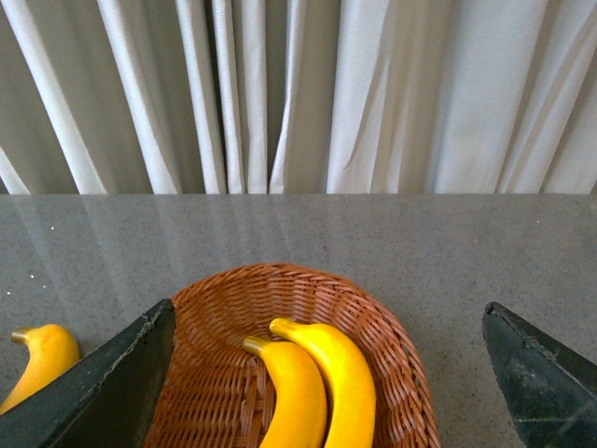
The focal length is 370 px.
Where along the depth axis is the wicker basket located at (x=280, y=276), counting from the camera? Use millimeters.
368 mm

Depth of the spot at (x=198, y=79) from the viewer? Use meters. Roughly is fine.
0.54 m

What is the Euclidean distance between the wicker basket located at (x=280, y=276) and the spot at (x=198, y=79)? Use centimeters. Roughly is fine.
34 cm

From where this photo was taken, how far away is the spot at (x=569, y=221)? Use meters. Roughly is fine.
0.55 m

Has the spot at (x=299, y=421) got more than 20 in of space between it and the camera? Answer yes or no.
no

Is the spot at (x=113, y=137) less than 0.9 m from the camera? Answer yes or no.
yes

